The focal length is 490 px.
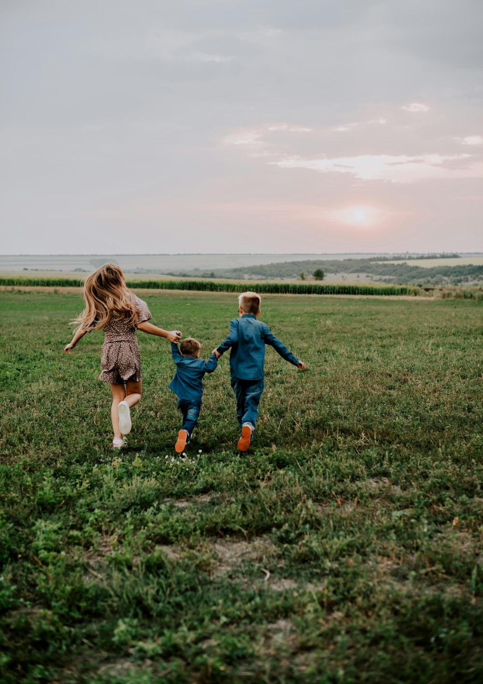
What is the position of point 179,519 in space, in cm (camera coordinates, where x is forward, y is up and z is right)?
(435, -157, -55)

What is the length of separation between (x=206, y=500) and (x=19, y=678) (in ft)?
7.72

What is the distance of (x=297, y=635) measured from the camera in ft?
9.69

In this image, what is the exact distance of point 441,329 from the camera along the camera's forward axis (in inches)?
730

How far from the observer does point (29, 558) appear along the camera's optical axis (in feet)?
12.6

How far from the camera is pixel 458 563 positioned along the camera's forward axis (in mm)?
3557

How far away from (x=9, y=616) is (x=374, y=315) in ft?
80.3

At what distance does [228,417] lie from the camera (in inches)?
304

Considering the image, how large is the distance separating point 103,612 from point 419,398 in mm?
6698

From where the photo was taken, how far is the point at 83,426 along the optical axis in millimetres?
7211

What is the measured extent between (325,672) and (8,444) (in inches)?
209

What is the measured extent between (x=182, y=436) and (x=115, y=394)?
126 centimetres

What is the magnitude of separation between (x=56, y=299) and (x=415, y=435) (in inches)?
1633

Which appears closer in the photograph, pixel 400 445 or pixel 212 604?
pixel 212 604

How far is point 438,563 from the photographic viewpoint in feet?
11.7

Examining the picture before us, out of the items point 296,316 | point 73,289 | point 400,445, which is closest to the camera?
point 400,445

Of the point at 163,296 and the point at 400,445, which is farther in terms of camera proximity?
the point at 163,296

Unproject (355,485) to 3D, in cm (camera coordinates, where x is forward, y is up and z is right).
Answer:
(502, -147, 117)

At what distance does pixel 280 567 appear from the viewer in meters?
3.70

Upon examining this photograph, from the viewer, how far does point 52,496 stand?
4.78m

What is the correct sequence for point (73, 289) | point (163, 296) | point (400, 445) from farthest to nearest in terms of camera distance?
point (73, 289) > point (163, 296) > point (400, 445)

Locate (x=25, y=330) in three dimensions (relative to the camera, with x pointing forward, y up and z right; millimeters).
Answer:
(19000, 458, -8372)
